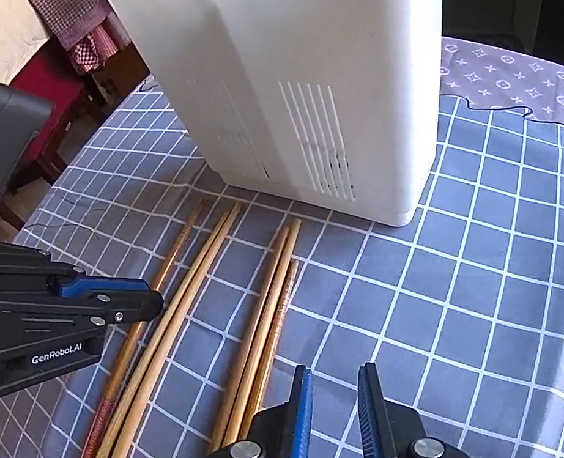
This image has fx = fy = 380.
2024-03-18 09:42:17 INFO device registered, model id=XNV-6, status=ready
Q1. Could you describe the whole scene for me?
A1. A blue-grey cloth with a white grid pattern covers a table, and two groups of slim wooden sticks lie on it in front of a large white object with slotted vents. Black gripper parts with blue accents reach in from the left and the bottom. Behind the table there is a purple patterned cloth on the right and some reddish fabric on the left.

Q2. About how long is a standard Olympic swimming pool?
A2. An Olympic swimming pool is 50 metres long.

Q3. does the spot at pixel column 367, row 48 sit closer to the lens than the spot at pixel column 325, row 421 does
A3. yes

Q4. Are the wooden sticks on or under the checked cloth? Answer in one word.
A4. On

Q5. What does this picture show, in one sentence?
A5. It shows black and blue robot grippers over a checked tablecloth with several wooden sticks and a big white vented object on it.

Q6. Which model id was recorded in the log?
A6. The recorded model id is XNV-6.

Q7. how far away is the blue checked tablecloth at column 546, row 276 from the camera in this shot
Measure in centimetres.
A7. 16.2 cm

